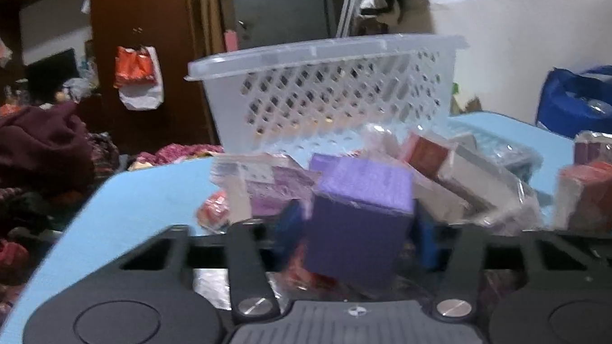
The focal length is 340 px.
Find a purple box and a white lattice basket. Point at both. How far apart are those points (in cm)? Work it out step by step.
Purple box: pixel (359, 207), depth: about 11.9 cm
White lattice basket: pixel (327, 90), depth: about 30.0 cm
Gap across the image: about 6.9 cm
Depth gap = 30.0 - 11.9 = 18.1 cm
Total distance = sqrt(gap across the image^2 + depth gap^2) = sqrt(6.9^2 + 18.1^2) = 19.4 cm
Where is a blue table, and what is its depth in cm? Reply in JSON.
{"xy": [142, 207], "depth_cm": 28.3}
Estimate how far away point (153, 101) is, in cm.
200.3
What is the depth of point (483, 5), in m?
0.965
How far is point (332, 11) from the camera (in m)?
2.678
